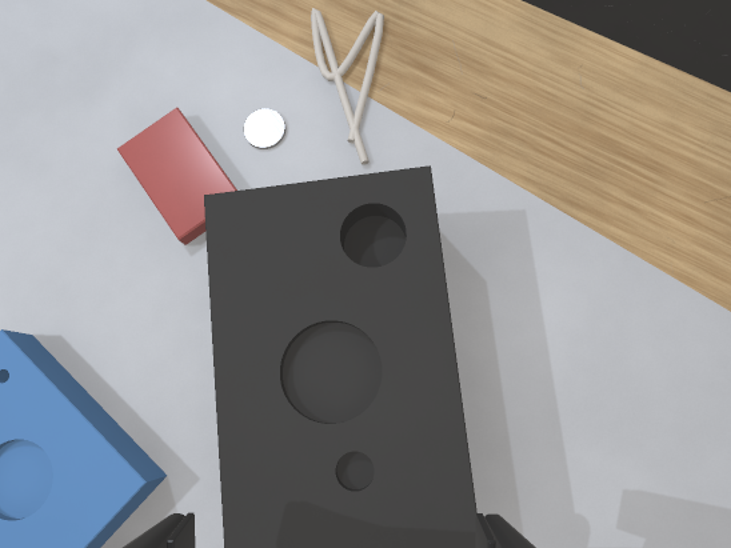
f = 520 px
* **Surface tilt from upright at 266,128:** 90°
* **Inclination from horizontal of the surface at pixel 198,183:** 0°
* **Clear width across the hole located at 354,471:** 1.3 centimetres
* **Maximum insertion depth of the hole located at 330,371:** 0.4 centimetres
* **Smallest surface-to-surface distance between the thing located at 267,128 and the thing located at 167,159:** 1.8 centimetres
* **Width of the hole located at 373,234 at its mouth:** 2.4 centimetres
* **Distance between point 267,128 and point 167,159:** 4.9 centimetres
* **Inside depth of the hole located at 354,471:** 0.4 centimetres
